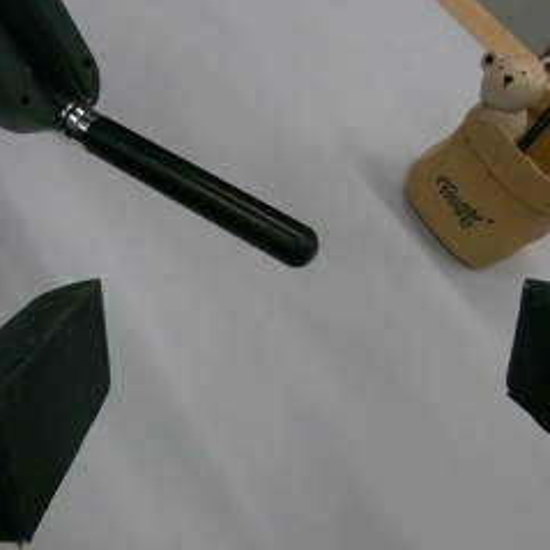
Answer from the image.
To set a block down between the silver ferrule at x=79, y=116 and the tan bear cup in the image, which side of the tan bear cup should it go on, left or right? Return JSON.
=> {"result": "left"}
If you stuck a marker halfway between the silver ferrule and the tan bear cup, which side of the marker would the tan bear cup be on, left or right? Return JSON.
=> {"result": "right"}
Does hugging the right side of the frame give more or less clearance from the handle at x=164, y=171 than hugging the left side? Return JSON.
=> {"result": "more"}
If they were exactly equal in size, which would fill more of the frame: the handle or the tan bear cup? Return JSON.
=> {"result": "the handle"}
In photo terms, if a rope tied to the handle is pulled rightwards, does the handle move toward the centre or away from the centre? Return JSON.
=> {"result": "toward the centre"}
